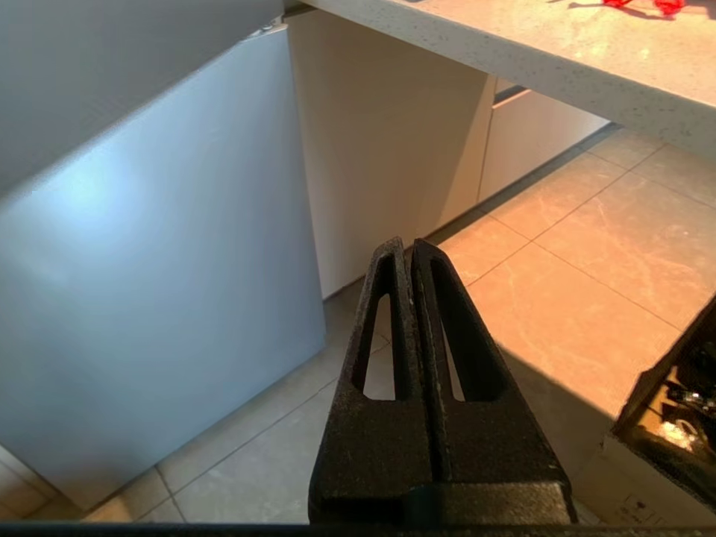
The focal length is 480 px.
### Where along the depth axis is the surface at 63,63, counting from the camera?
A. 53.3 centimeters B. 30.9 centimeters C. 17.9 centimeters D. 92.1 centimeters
A.

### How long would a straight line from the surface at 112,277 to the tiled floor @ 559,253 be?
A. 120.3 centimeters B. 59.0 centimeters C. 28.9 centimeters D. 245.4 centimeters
A.

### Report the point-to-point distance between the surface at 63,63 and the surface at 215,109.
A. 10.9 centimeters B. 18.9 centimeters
B.

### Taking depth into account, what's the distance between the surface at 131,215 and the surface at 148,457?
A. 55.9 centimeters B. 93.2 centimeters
A.

